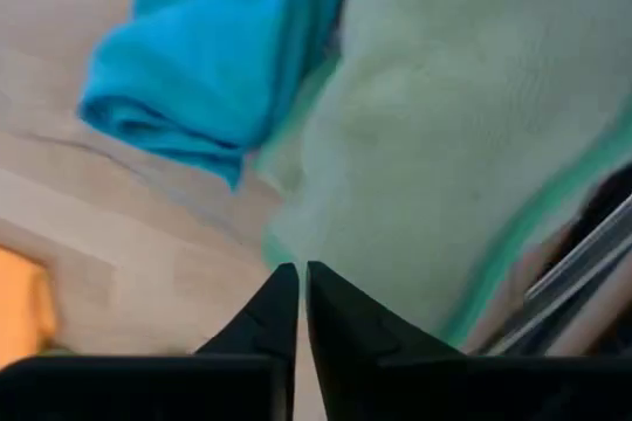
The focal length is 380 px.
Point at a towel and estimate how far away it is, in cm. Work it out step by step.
Pixel: (199, 68)
Edge pixels: (124, 26), (293, 97)
Span in the image = sqrt((293 - 124)^2 + (97 - 26)^2) = 183 px
True span ≈ 9.2 cm
Distance from the camera = focal length * true span / span in the image = 380 * 9.2 / 183 = 19.1 cm
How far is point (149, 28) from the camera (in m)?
0.184
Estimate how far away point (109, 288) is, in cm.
32.2
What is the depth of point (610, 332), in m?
0.230
